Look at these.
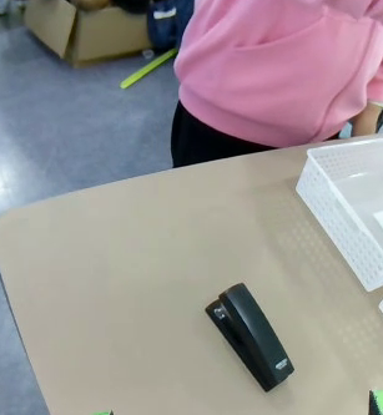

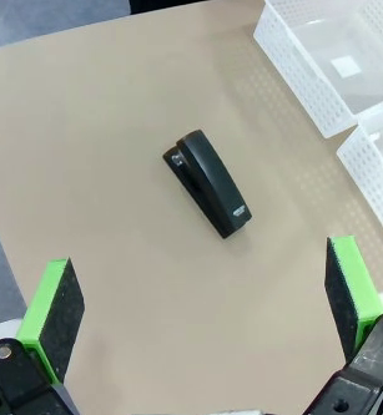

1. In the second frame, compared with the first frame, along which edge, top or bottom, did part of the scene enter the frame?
Bottom.
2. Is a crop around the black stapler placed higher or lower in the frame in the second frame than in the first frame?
Higher.
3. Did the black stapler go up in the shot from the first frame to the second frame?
Yes.
